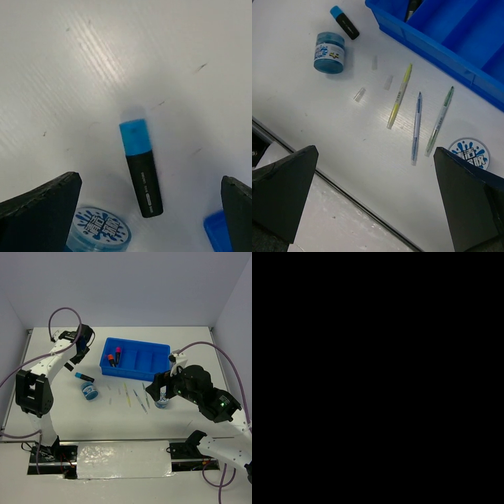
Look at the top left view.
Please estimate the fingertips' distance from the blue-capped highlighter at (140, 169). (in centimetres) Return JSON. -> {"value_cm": 12.1}
